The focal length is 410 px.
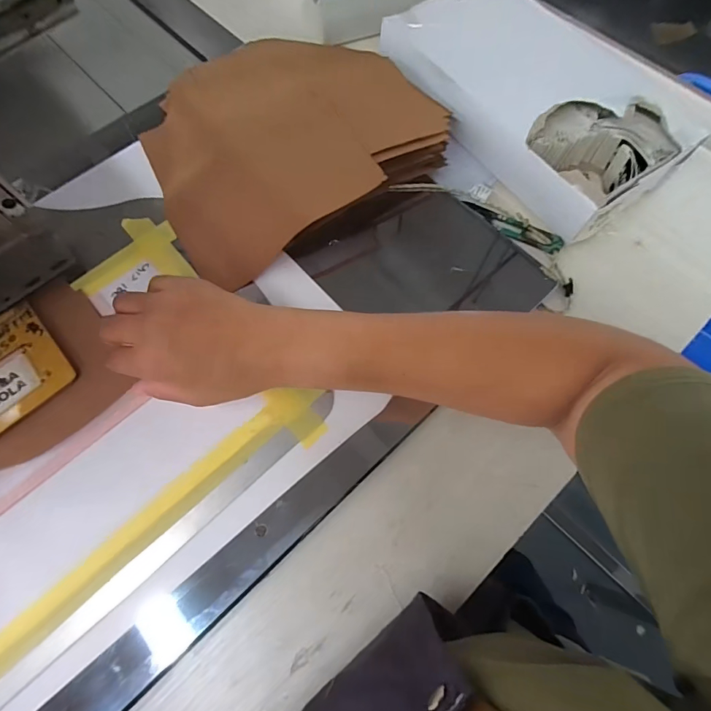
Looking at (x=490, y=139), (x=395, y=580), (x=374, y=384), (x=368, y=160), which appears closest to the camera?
(x=374, y=384)

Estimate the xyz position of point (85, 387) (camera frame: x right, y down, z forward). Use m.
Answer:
(-0.223, 0.026, 0.338)

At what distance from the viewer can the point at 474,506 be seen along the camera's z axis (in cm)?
32.2

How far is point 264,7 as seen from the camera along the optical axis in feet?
1.86

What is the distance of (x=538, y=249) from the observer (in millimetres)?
394

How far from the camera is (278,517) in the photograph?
0.31 m

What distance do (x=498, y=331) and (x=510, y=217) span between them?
0.20 metres

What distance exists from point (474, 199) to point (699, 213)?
23.1cm

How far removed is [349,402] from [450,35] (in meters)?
0.40

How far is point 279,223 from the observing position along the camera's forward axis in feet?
1.17

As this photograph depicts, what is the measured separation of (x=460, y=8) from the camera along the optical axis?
1.434 feet

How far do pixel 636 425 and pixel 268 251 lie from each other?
0.30 metres

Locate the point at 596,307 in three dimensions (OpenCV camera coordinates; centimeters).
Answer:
(22.1, -4.4, 37.5)

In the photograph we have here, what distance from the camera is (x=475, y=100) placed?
16.38 inches

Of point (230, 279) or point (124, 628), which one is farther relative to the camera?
point (230, 279)

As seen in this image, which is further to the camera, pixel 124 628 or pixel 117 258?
pixel 117 258

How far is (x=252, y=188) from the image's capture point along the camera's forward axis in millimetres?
365

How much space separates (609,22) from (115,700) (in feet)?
9.36

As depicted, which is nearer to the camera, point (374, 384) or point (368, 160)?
point (374, 384)

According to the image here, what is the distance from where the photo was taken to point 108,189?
0.42 meters

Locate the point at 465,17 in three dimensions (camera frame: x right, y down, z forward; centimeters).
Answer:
(11.6, -35.7, 43.2)

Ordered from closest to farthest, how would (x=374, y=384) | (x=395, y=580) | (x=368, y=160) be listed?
1. (x=374, y=384)
2. (x=395, y=580)
3. (x=368, y=160)

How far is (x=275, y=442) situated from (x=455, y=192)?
0.969 feet
